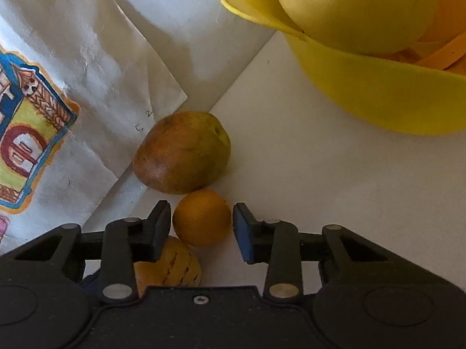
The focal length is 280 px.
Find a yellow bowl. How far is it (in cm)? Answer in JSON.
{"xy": [398, 97], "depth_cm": 9.4}
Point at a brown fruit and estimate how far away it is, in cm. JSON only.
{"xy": [184, 153], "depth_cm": 15.9}
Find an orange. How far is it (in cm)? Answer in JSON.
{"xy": [203, 216], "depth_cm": 15.4}
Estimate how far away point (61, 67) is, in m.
0.132
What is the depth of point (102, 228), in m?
0.199
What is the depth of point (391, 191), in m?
0.132
